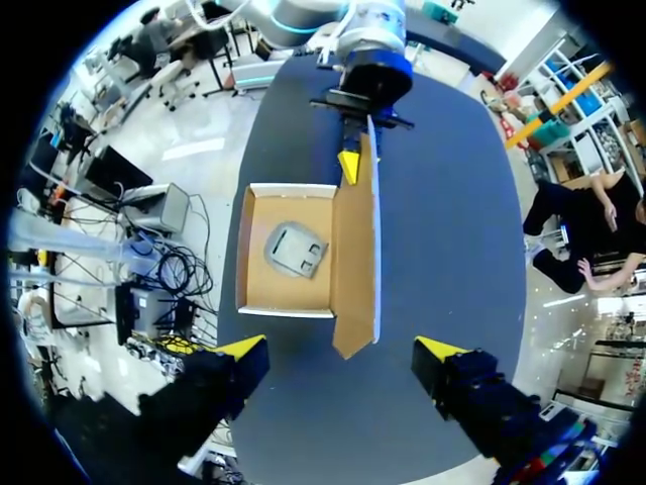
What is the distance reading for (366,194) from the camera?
19.5cm

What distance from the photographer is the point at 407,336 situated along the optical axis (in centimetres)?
33.9

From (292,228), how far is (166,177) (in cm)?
147.2

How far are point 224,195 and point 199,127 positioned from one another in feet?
2.48

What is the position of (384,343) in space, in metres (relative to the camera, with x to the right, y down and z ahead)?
(0.078, 0.141, 0.334)

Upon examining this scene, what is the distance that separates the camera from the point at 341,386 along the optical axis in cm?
31.6

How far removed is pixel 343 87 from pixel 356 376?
1.385 feet

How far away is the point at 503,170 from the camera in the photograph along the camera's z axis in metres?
0.43

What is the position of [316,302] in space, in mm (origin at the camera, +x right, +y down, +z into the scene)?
(-34, 68, 329)

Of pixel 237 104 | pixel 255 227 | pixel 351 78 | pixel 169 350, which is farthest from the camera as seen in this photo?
pixel 237 104

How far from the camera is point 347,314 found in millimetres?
232

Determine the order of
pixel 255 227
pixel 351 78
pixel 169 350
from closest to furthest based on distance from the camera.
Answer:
1. pixel 351 78
2. pixel 255 227
3. pixel 169 350

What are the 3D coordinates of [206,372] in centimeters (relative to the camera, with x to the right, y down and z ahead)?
(-5.1, 4.4, 6.2)

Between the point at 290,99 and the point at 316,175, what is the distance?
0.23 metres

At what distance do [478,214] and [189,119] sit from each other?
2.03 m

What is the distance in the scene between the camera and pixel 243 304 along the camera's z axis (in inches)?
11.87

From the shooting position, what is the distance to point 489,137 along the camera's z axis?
1.435 ft

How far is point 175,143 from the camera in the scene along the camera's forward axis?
1098mm

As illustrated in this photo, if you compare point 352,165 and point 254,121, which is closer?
point 352,165

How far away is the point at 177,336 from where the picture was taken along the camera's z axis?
33.65 inches

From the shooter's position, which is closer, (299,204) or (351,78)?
(351,78)

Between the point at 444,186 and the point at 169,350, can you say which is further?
the point at 169,350

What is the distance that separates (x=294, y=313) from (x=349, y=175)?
197 mm
